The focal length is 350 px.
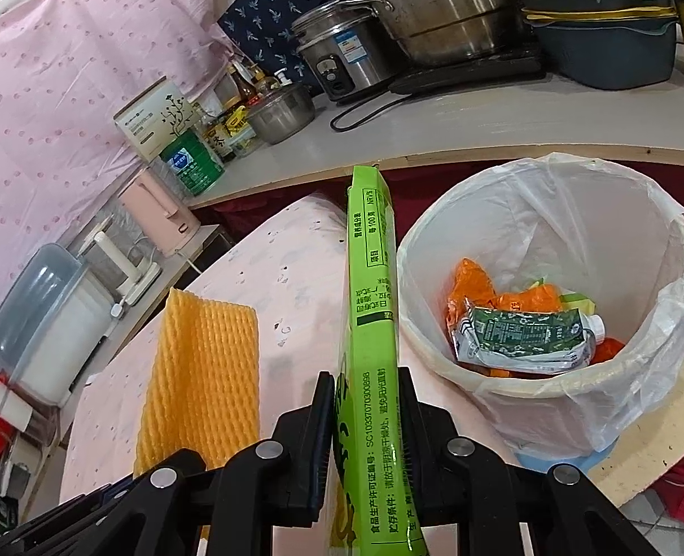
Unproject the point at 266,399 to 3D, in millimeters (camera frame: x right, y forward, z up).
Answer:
(-67, 287, -105)

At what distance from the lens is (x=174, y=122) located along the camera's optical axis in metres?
0.877

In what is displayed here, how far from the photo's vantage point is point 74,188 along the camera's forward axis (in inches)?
32.78

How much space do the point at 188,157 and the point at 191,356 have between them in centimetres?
90.8

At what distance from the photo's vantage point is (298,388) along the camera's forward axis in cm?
27.5

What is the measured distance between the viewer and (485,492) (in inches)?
2.19

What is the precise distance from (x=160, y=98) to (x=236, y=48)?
514 millimetres

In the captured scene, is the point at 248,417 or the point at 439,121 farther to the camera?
the point at 439,121

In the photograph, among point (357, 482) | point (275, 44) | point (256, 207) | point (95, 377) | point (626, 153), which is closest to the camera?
point (357, 482)

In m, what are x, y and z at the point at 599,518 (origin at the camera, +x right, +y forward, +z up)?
(0.051, 0.043, -0.047)

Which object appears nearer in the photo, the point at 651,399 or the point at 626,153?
the point at 651,399

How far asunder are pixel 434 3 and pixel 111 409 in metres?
0.824

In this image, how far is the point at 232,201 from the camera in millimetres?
832

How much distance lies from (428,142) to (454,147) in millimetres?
51

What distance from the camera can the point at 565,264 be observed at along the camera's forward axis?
1.130 feet

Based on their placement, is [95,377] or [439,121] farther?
[95,377]

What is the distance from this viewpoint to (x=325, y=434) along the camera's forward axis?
8.6 centimetres

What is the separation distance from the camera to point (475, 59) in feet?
1.497

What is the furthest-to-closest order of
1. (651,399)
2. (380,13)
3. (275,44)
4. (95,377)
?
(275,44), (95,377), (380,13), (651,399)

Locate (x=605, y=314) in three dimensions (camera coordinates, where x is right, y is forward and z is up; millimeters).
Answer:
(302, 318, -38)

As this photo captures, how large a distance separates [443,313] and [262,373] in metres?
0.182

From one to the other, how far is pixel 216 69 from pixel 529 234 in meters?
1.313

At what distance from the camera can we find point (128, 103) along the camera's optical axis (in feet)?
2.564
